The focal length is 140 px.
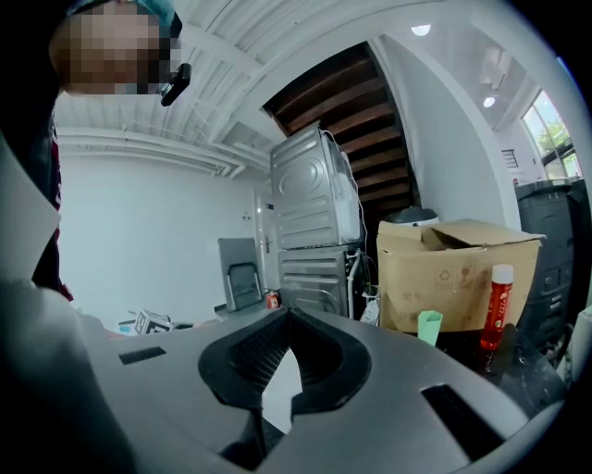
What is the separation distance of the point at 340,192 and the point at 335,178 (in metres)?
0.09

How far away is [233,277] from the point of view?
1.86 metres

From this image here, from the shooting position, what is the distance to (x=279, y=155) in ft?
3.20

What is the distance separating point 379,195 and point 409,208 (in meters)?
0.91

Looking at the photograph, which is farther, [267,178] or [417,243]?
[267,178]

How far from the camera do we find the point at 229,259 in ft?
6.14

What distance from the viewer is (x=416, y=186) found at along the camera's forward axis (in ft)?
5.13

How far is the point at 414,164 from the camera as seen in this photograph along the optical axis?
4.732 feet

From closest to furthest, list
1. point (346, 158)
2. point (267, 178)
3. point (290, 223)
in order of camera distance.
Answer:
point (290, 223) → point (346, 158) → point (267, 178)

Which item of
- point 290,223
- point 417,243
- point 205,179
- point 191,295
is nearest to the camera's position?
point 417,243

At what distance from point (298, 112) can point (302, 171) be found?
3.405 ft

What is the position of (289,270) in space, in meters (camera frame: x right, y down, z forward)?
(-0.040, 0.240, 0.947)

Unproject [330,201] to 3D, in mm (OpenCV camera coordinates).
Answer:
(197, -195, 764)

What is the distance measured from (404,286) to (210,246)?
7.030ft

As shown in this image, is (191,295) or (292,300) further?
(191,295)

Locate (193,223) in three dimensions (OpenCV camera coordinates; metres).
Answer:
(-1.412, -0.172, 1.686)

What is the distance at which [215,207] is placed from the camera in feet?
6.42

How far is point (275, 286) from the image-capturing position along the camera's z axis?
2587 millimetres

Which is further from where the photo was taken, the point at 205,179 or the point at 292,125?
the point at 205,179

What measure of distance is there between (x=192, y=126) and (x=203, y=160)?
0.49 metres

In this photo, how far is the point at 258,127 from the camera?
1368 millimetres

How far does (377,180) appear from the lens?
1631mm

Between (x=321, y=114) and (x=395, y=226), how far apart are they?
1322mm
